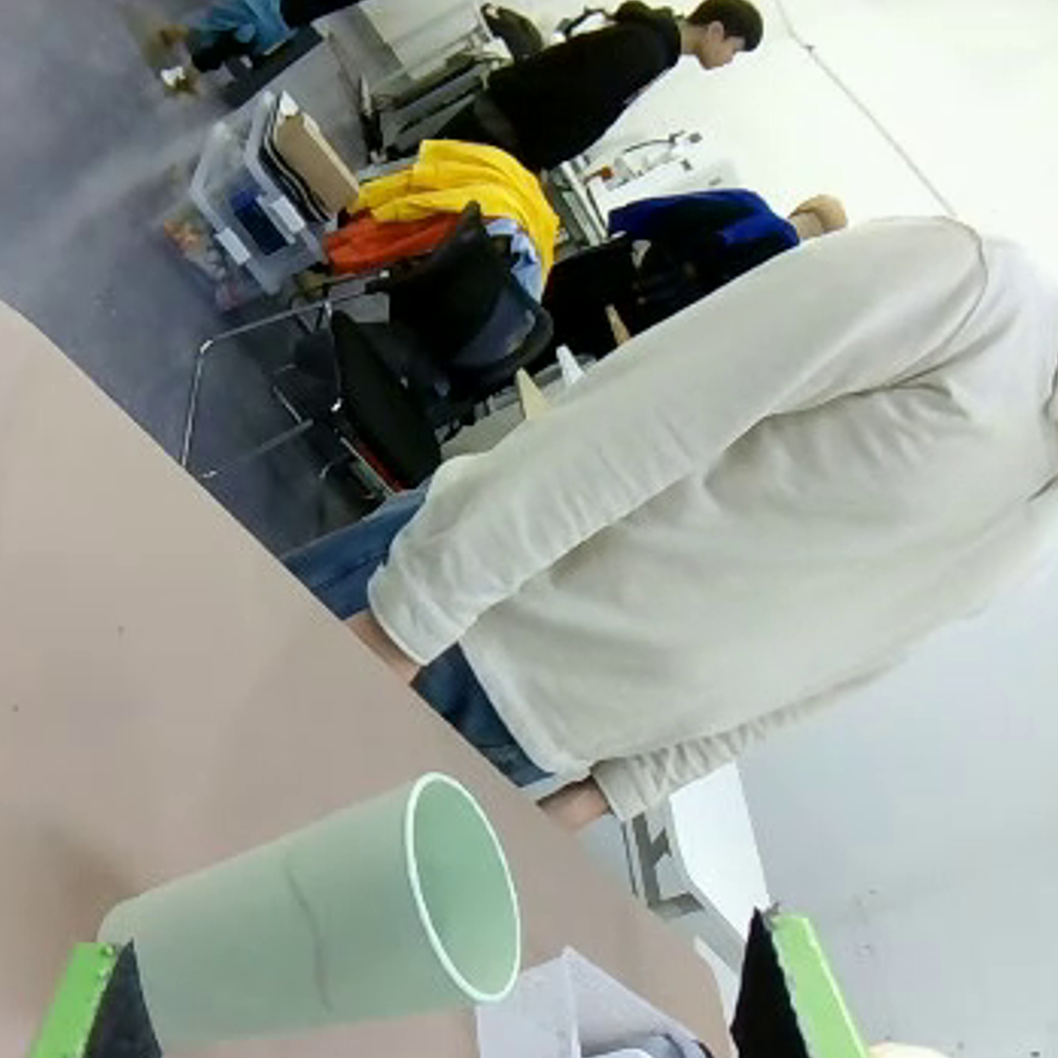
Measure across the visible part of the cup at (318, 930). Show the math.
Physical size ≈ 7.5 cm
Edge pixels: (279, 838), (356, 1020)
Size in the image = √((356 - 279)² + (1020 - 838)²) = 198 px
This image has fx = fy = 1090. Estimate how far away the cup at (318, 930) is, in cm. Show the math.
Distance = focal length · physical size / size in the image = 1090 · 7.5 / 198 = 41.3 cm
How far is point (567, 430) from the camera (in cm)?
78.7
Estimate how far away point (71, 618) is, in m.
0.507
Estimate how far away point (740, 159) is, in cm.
480.9
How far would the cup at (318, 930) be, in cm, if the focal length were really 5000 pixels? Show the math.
Distance = focal length · physical size / size in the image = 5000 · 7.5 / 198 = 189.4 cm
